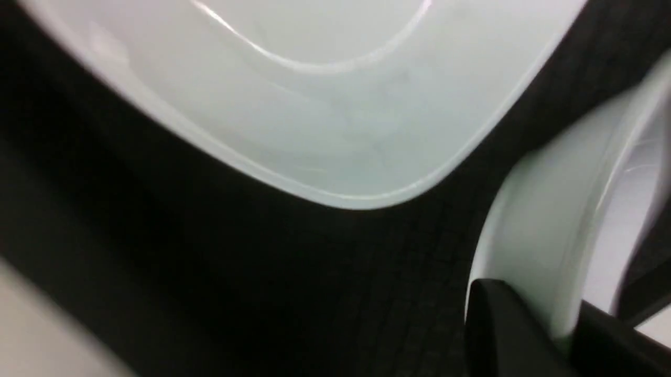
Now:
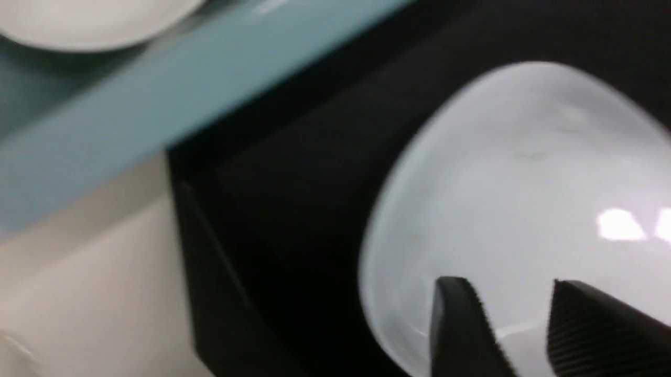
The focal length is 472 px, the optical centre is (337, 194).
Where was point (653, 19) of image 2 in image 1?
out of view
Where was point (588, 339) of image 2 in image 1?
on the gripper
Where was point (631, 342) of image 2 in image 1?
on the gripper
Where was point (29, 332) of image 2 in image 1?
out of view
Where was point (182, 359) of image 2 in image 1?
out of view
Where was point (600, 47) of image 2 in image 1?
out of view
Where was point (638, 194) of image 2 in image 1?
out of view
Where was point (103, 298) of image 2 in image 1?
out of view
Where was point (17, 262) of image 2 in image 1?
out of view
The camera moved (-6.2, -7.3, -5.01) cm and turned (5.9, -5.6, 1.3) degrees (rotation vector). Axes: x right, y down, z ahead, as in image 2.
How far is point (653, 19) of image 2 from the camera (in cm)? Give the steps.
Same point in image 1: out of view, so can't triangulate
Depth ≈ 18.7 cm
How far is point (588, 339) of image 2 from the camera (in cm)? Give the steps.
Same point in image 1: it moves with the camera, so can't triangulate
Depth ≈ 9.6 cm
